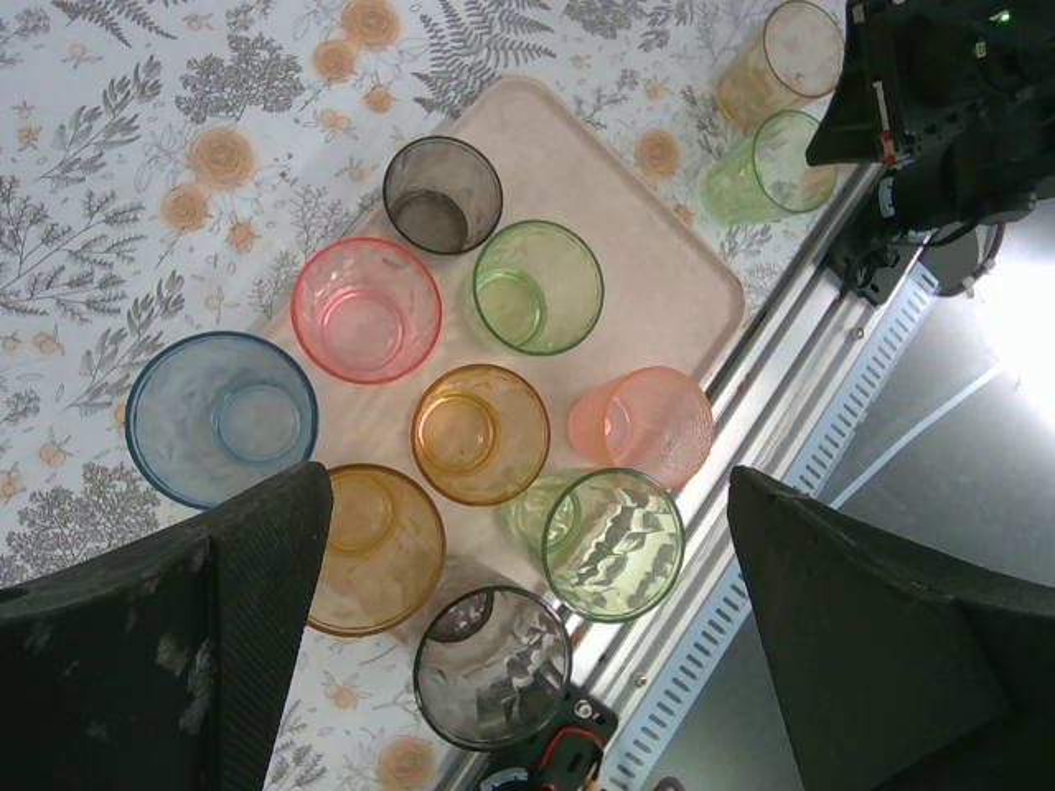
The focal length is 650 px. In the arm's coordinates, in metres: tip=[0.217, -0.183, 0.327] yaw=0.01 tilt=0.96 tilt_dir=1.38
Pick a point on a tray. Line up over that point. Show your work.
Tray: at (671, 313)
Spot straight below the gripper: (425, 453)
Offset right in the picture ≈ 0.204 m
Offset up in the picture ≈ 0.107 m
Picture right, in the arm's axes = (cos(yaw), sin(yaw)) = (cos(0.01), sin(0.01)) = (1.000, 0.010)
Picture up, in the arm's axes = (-sin(yaw), cos(yaw)) = (-0.010, 1.000)
Move = offset right × picture right + offset up × picture up = 0.204 × (1.000, 0.010) + 0.107 × (-0.010, 1.000) = (0.203, 0.109) m
New position = tip + move = (0.217, -0.183) + (0.203, 0.109) = (0.420, -0.074) m
Distance to move = √(0.203² + 0.109²) = 0.230 m
Lined up before moving (within 0.02 m)? 0.230 ≥ 0.02, so no
